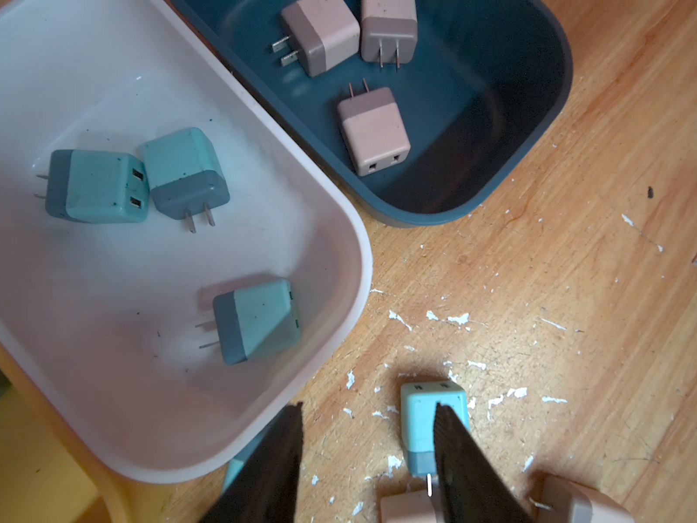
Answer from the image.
Quick one: depth of the white tray at (99,295)?
0.209 m
Give the 3D distance separating the teal plug at (420,421) and the white tray at (99,295).
0.226 m
I want to know how far the spot at pixel (25,30) is from the camera.
0.172 m
How far into the scene is the teal plug at (420,421), counting from the camera?
0.182 m
Assess if the spot at pixel (20,46) is at a larger distance from the camera than the spot at pixel (594,38). Answer yes or no.
no
What's the depth of the spot at pixel (686,274) in this frame?
0.222 m
